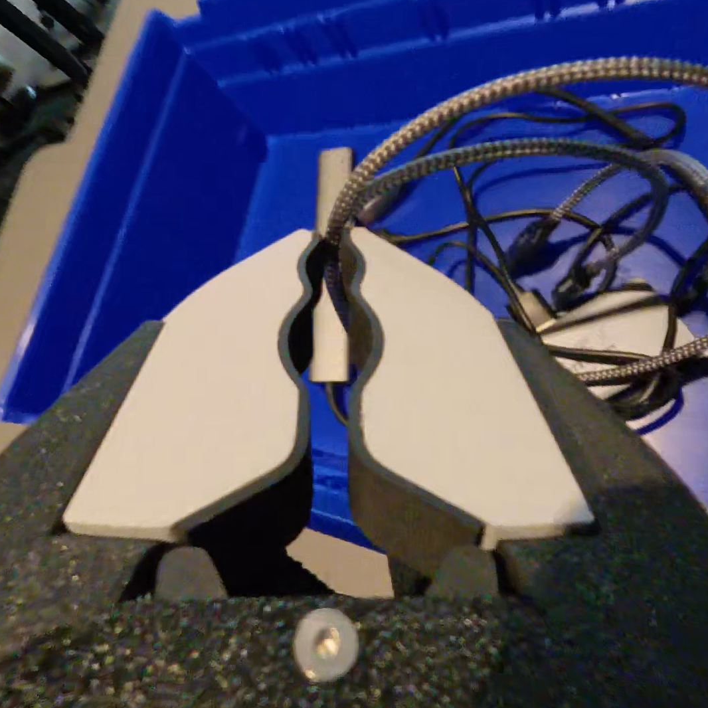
The z-distance from the camera to the point at <181, 297> is 0.286 meters.
The glossy blue bin at <177, 169> appears at a camera distance of 0.273 meters.
The camera is separated from the point at <299, 153> by 0.317 meters.
The z-distance from the camera to the point at <426, 220> is 0.266 meters.
Taking depth into account, the glossy blue bin at <177, 169> and the point at <323, 20> are 0.108 meters apart.
distance from the point at <469, 365> to the point at <390, 324> is roughly 0.016 meters
